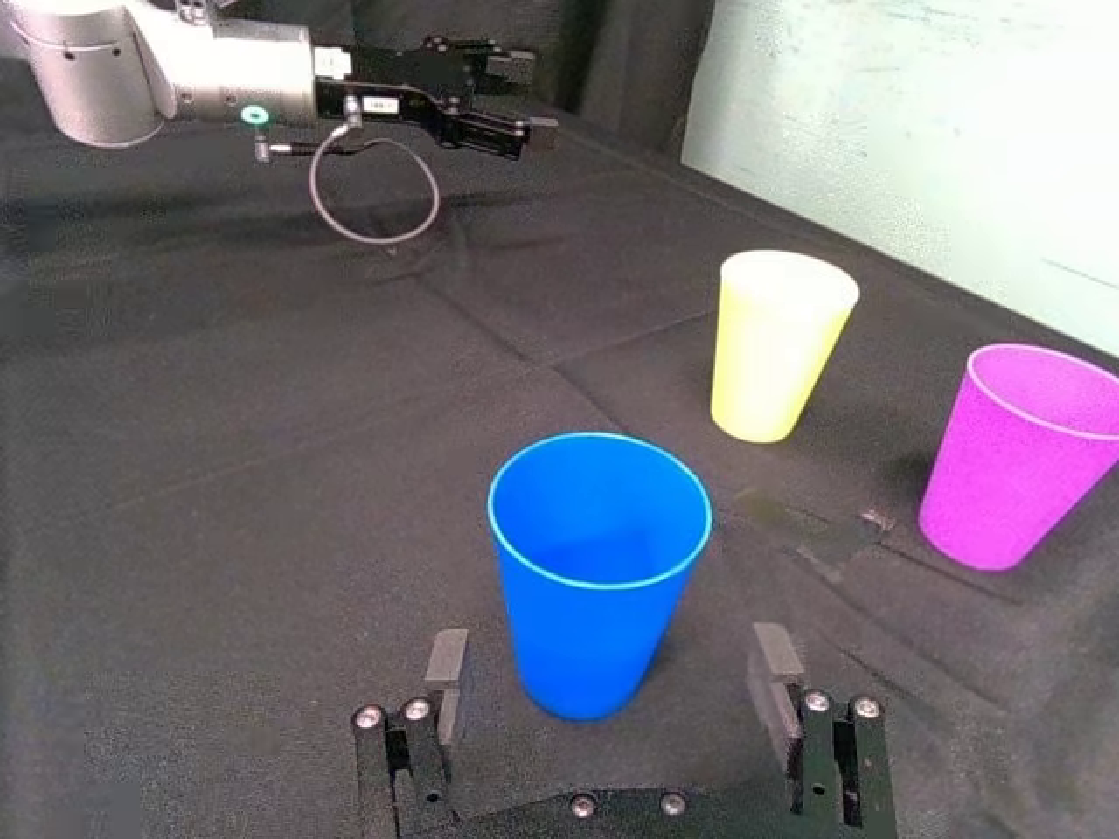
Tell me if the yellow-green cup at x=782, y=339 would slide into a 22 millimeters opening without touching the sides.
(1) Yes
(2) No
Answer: (2) No
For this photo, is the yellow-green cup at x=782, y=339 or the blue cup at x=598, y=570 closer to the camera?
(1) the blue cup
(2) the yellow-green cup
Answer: (1) the blue cup
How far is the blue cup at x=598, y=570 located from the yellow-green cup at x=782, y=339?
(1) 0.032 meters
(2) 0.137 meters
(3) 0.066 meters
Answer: (2) 0.137 meters
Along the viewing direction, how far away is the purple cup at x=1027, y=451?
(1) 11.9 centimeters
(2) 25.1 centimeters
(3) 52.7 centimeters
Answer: (2) 25.1 centimeters
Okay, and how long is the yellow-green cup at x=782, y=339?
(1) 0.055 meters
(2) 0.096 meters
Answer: (2) 0.096 meters
